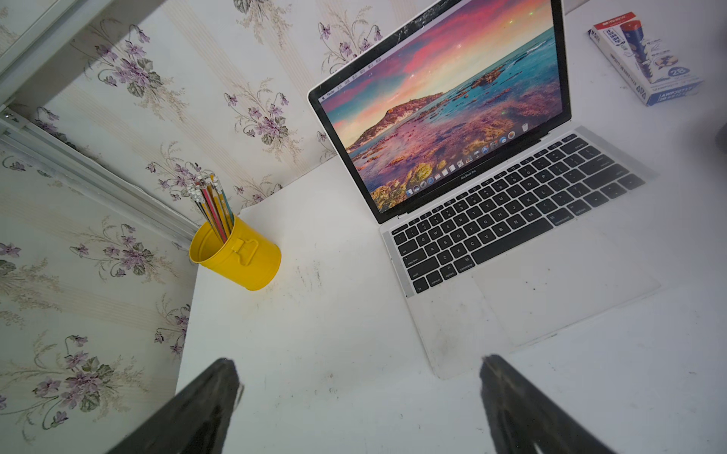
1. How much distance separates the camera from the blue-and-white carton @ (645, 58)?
about 33.9 cm
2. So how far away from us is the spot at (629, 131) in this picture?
about 31.6 cm
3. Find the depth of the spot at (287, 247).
about 48.5 cm
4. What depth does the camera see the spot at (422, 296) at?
about 31.9 cm
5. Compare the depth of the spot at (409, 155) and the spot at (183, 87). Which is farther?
the spot at (183, 87)
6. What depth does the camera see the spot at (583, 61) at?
about 39.9 cm
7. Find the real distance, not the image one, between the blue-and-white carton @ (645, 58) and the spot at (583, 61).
about 7.4 cm
